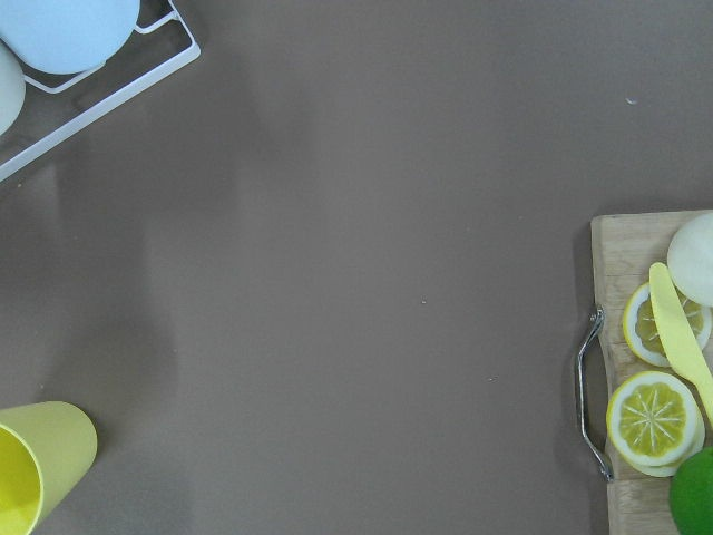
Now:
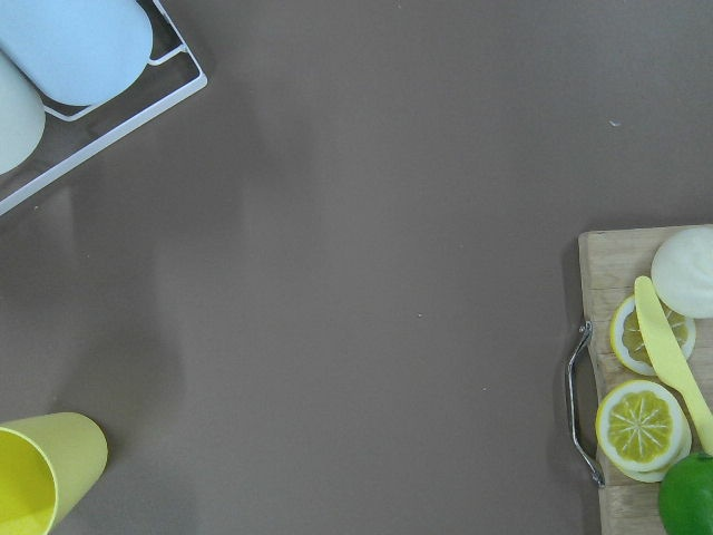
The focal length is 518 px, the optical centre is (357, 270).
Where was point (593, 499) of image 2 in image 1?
[601, 494]
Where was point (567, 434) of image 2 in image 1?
[575, 426]
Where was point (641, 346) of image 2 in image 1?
[654, 335]
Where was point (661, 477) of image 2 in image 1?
[672, 472]
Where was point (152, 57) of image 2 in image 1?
[139, 24]
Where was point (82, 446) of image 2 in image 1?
[70, 437]
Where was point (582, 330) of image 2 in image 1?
[593, 319]
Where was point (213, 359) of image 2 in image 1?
[207, 346]
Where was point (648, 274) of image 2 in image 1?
[664, 261]
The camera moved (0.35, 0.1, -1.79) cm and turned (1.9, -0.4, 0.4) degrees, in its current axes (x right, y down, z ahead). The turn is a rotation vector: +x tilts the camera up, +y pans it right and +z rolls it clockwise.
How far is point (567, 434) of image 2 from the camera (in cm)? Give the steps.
Same point in image 1: (575, 426)
Lens distortion: small
Corrected for the turn = (575, 426) rotated by (-1.9, 0.4, -0.4) degrees = (583, 444)
Shift in x = 583 - 567 = 16 px
Pixels from centre = 583 - 357 = 226 px
Depth = (focal length · move right - pixels from centre · move ahead) / shift = (518 · 0.35 - 226 · (-1.79)) / 16 = (181.3 - (-404.54)) / 16 = 585.84 / 16 = 36.6 cm
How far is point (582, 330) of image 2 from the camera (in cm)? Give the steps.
Same point in image 1: (593, 319)
Lens distortion: small
Corrected for the turn = (593, 319) rotated by (-1.9, 0.4, -0.4) degrees = (599, 335)
Shift in x = 599 - 582 = 17 px
Pixels from centre = 599 - 357 = 242 px
Depth = (focal length · move right - pixels from centre · move ahead) / shift = (518 · 0.35 - 242 · (-1.79)) / 17 = (181.3 - (-433.18)) / 17 = 614.48 / 17 = 36.1 cm
